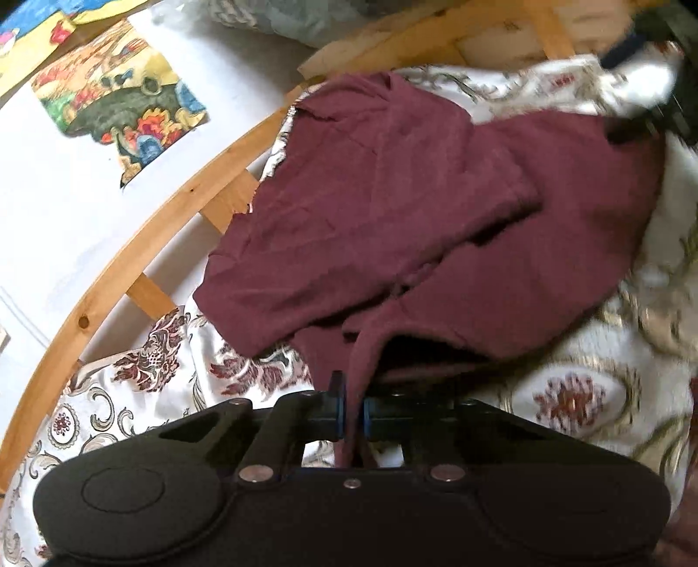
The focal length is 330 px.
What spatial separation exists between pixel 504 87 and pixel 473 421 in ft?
1.510

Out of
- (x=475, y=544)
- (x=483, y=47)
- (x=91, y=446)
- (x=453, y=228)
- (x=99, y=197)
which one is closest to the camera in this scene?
(x=475, y=544)

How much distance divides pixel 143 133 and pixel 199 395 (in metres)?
0.506

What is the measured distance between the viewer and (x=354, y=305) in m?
0.276

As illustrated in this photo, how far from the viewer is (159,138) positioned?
48.9 cm

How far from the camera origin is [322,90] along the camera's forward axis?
45.1 cm

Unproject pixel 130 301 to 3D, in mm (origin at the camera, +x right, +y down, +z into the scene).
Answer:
(-366, 1, 444)

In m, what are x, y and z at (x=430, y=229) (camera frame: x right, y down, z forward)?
(0.064, -0.060, 0.263)

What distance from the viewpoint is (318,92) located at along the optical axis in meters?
0.452

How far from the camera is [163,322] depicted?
439mm

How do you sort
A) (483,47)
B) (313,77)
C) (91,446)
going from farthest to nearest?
(313,77)
(483,47)
(91,446)

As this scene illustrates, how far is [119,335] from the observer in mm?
438

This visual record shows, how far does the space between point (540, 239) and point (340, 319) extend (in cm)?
17.6

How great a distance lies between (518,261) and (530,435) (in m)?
0.164

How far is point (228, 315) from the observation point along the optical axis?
330 millimetres

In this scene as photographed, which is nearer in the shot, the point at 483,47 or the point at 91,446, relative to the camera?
the point at 91,446

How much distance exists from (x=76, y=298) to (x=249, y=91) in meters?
0.552

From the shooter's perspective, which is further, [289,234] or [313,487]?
[289,234]

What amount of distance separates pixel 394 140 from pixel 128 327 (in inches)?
19.50

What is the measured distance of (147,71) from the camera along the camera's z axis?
1.429ft

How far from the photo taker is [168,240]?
0.466m

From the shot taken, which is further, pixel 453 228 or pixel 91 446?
pixel 91 446

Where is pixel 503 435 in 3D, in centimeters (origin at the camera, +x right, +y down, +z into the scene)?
(4.0, 3.6, 7.6)
